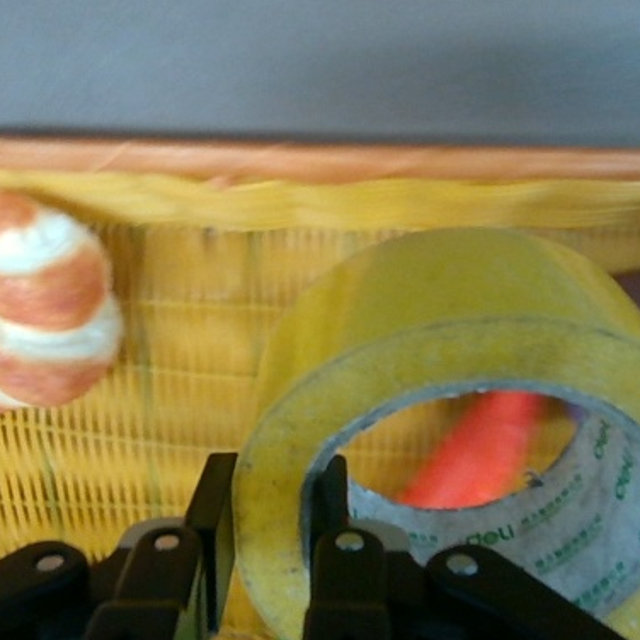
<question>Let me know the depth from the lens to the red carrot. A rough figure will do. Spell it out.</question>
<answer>two hundred sixty-nine millimetres</answer>
